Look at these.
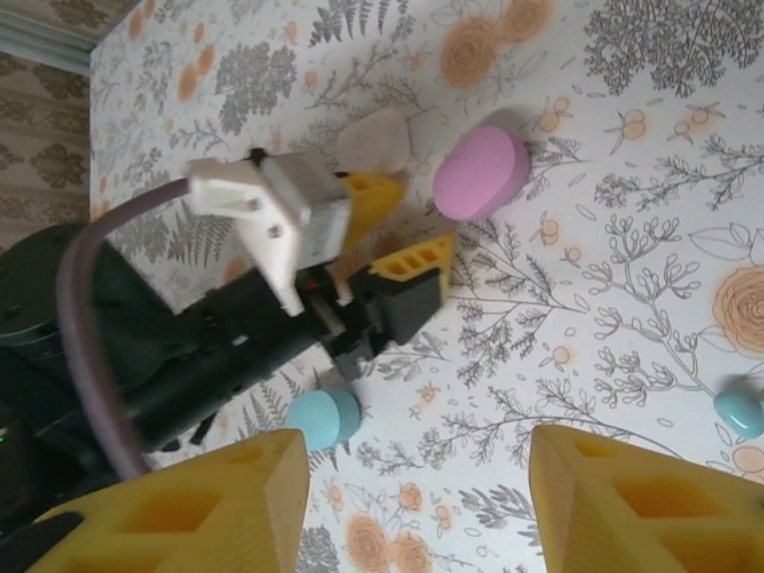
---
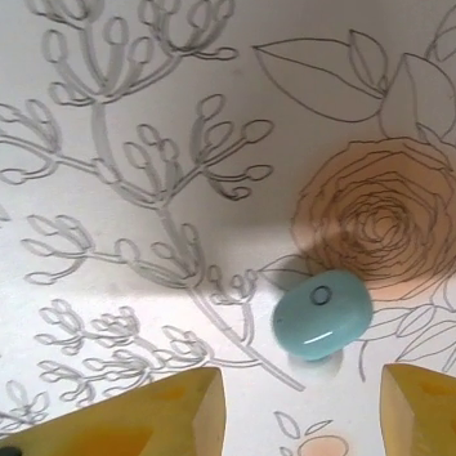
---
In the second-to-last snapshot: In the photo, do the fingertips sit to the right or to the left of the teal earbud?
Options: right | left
left
